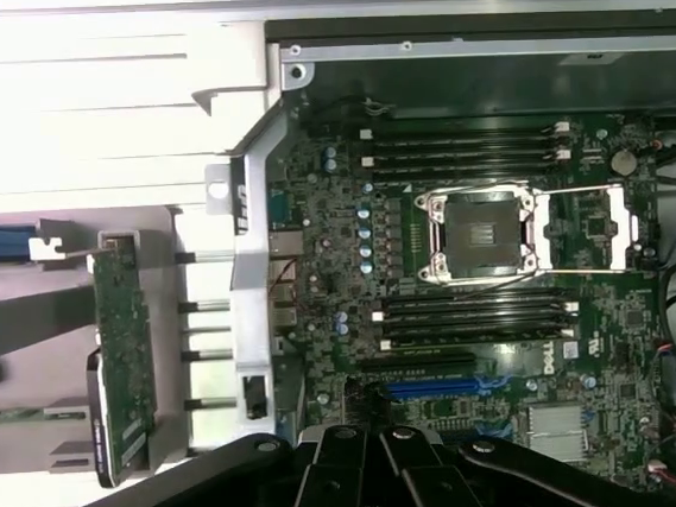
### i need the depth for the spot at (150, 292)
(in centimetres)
Approximately 37.2 centimetres

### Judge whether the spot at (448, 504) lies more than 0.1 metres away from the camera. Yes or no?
No

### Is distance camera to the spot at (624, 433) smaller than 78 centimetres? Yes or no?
Yes

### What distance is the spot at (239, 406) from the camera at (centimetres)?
Approximately 21.2 centimetres

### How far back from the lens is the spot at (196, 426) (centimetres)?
Approximately 37.9 centimetres

